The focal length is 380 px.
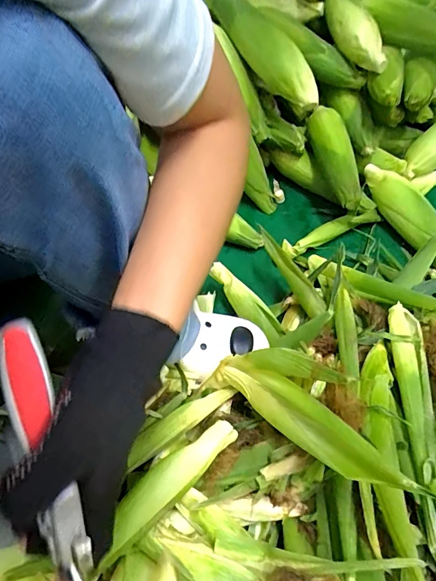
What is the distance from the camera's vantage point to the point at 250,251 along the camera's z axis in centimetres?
65.9

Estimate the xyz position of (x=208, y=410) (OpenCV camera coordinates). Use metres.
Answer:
(-0.010, 0.130, 0.416)

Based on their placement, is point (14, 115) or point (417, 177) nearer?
point (14, 115)

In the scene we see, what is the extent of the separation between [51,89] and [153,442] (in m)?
0.317

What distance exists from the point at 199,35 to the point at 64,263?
17.4 cm

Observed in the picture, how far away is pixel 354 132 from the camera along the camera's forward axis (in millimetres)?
661

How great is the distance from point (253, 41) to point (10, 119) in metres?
0.550

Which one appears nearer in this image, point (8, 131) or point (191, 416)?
point (8, 131)

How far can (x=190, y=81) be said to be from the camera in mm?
244

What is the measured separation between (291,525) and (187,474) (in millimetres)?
134

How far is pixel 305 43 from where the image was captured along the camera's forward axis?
65.6cm

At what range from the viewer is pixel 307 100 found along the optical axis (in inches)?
25.35

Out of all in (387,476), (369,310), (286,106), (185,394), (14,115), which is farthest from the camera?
(286,106)

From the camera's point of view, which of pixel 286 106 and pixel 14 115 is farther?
pixel 286 106

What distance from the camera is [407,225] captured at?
0.623 m

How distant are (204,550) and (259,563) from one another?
5.0 centimetres

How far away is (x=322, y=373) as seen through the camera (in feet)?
1.103

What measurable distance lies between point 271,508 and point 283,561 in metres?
0.064

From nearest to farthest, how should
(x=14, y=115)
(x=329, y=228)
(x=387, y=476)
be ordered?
(x=14, y=115) < (x=387, y=476) < (x=329, y=228)

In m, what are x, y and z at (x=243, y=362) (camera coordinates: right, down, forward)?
(0.028, 0.078, 0.414)

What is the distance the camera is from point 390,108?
626 millimetres

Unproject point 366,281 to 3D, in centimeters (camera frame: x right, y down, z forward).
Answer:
(20.7, -1.2, 53.2)

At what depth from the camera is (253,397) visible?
0.387 metres
